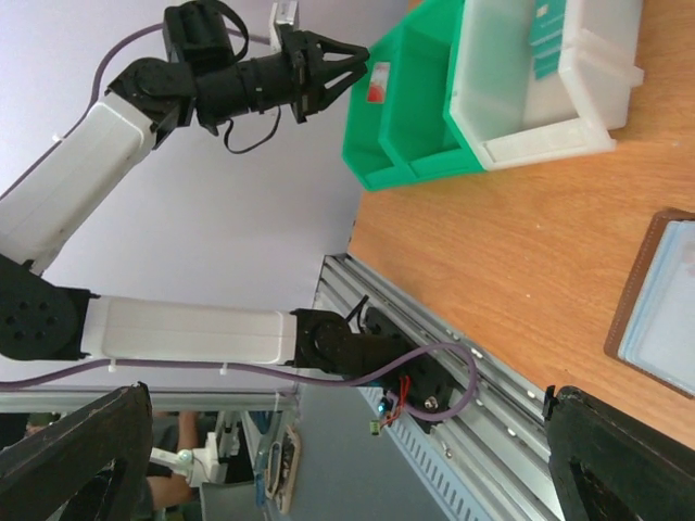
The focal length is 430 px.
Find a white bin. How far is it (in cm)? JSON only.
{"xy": [517, 118], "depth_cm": 39.3}
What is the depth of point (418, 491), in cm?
46.1
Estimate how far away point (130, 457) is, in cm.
8.6
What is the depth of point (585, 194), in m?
0.331
